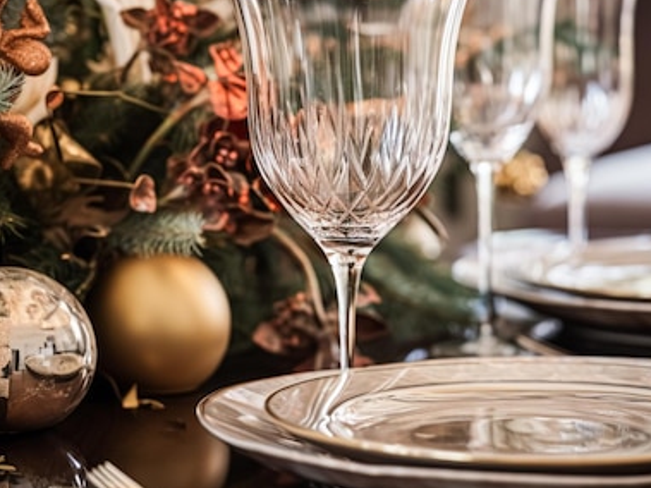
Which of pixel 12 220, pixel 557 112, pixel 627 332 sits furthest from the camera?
pixel 557 112

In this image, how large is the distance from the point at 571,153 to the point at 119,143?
60 centimetres

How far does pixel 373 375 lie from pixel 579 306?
0.98ft

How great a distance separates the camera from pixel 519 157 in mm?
2144

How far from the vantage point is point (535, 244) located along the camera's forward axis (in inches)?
54.6

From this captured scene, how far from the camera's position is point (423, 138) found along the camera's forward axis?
74 centimetres

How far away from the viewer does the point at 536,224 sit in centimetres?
271

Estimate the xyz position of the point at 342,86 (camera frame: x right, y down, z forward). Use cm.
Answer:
(1, -8, 73)

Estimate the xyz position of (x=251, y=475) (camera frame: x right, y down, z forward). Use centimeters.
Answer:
(-3, 10, 67)

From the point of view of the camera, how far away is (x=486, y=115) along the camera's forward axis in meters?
1.15

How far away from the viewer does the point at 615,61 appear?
137 centimetres

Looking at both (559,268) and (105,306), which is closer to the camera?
(105,306)

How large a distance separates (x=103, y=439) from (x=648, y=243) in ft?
2.31

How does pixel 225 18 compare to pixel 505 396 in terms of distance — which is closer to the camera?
pixel 505 396

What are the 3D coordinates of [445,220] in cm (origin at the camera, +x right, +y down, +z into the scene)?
(28, -5, 355)

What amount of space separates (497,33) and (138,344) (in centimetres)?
47

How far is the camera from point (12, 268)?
76 centimetres

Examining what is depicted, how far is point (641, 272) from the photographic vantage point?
1.20 metres

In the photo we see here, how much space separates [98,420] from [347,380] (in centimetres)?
16

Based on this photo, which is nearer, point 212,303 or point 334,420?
point 334,420

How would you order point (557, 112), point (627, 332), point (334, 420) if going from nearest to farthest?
point (334, 420) < point (627, 332) < point (557, 112)

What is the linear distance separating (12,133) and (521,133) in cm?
50

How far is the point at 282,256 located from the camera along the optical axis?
3.40ft
